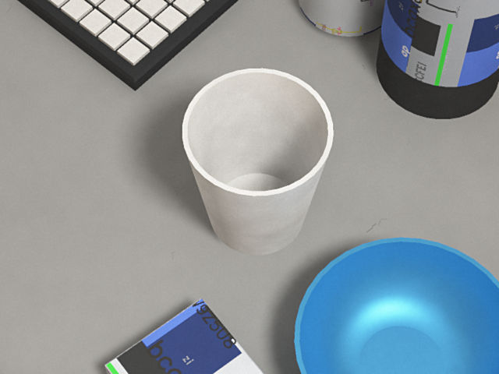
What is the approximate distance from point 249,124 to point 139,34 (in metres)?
0.13

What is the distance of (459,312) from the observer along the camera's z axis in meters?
0.76

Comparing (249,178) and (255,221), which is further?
(249,178)

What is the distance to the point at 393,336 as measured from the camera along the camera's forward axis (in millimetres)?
764

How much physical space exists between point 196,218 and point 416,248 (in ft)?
0.49

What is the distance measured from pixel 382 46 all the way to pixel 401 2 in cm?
6.7

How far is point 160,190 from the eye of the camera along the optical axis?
82.1cm

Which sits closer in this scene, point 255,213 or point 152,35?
point 255,213

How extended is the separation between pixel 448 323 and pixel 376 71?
20.0cm

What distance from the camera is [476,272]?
0.74m

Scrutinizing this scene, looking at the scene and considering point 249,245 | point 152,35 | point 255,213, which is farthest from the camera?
point 152,35

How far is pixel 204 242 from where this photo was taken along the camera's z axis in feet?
2.63

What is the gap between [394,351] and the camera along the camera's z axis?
75.9 centimetres

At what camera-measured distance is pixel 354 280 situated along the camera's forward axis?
2.497 ft

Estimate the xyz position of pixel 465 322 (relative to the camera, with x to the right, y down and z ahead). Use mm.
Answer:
(134, 85, 759)

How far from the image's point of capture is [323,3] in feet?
2.80

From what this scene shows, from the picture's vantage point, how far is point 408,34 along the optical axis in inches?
31.00

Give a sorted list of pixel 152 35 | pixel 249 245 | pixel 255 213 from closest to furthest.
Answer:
pixel 255 213 → pixel 249 245 → pixel 152 35

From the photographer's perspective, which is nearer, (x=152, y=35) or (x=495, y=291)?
(x=495, y=291)

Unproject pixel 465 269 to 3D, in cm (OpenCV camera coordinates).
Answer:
(13.2, 5.1, 75.0)

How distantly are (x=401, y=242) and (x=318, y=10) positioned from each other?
0.20 meters

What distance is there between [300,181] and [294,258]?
103 mm

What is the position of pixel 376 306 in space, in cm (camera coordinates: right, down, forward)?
(8.0, 7.5, 77.0)
